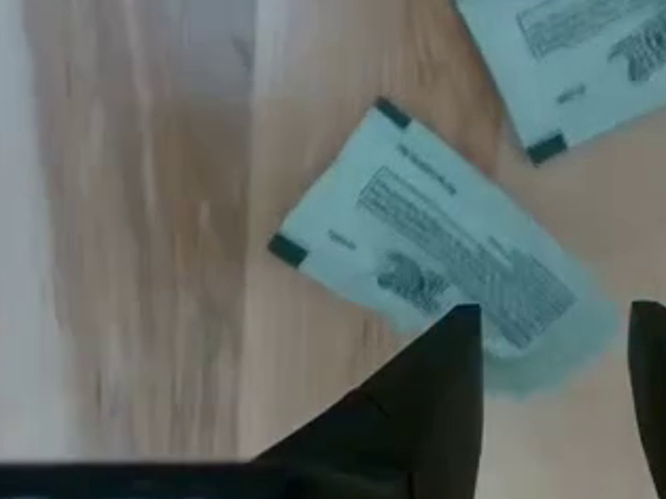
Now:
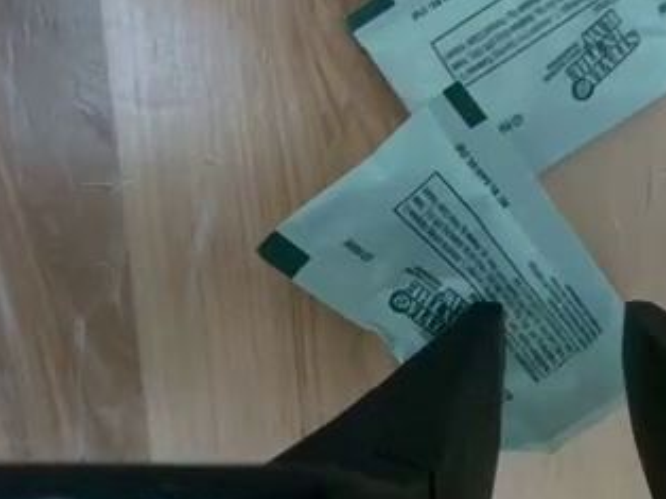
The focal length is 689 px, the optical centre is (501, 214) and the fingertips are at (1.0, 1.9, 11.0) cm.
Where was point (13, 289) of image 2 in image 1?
[158, 174]
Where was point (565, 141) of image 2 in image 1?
[617, 113]
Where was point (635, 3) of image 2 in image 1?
out of view
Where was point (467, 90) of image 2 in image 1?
[541, 60]
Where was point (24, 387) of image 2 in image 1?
[155, 253]
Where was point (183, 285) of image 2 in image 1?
[289, 192]
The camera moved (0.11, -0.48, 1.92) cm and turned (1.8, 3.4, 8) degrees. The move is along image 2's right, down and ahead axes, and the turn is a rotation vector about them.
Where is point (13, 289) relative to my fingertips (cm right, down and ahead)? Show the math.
Match in image 1: (158, 174)
Lens distortion: small
Corrected for the turn = (158, 174) rotated by (-1.8, -3.4, -8) degrees = (105, 247)
Disparity in x = 105 - 13 = 92 px
Pixels from centre = 105 - 501 = -396 px
Depth = (focal length · move right - pixels from centre · move ahead) / disparity = (689 · 0.11 - (-396) · 1.92) / 92 = (75.79 - (-760.32)) / 92 = 836.11 / 92 = 9.1 cm
Right of the camera = (x - centre x) · depth / focal length = (13 - 501) · 9.1 / 689 = -6.4 cm
Down from the camera = (y - centre y) · depth / focal length = (289 - 214) · 9.1 / 689 = 1.0 cm
From the fingertips = (right, down, depth) - fingertips = (-6.4, 1.0, 9.1) - (1.0, 1.9, 11.0) = (-7.4, -0.9, -1.9) cm
Between the fingers? no
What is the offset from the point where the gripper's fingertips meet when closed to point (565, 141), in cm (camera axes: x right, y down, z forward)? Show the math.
Match in image 1: (617, 113)
Lens distortion: small
Corrected for the turn = (617, 113) rotated by (-1.8, -3.4, -8) degrees = (562, 124)
Disparity in y = 124 - 141 = -17 px
Pixels from centre = 124 - 214 = -90 px
Depth = (focal length · move down - pixels from centre · move ahead) / disparity = (689 · (-0.48) - (-90) · 1.92) / (-17) = (-330.72 - (-172.8)) / (-17) = -157.92 / (-17) = 9.3 cm
Right of the camera = (x - centre x) · depth / focal length = (565 - 501) · 9.3 / 689 = 0.9 cm
Down from the camera = (y - centre y) · depth / focal length = (141 - 214) · 9.3 / 689 = -1.0 cm
From the fingertips = (right, down, depth) - fingertips = (0.9, -1.0, 9.3) - (1.0, 1.9, 11.0) = (-0.1, -2.9, -1.7) cm
Between the fingers? no
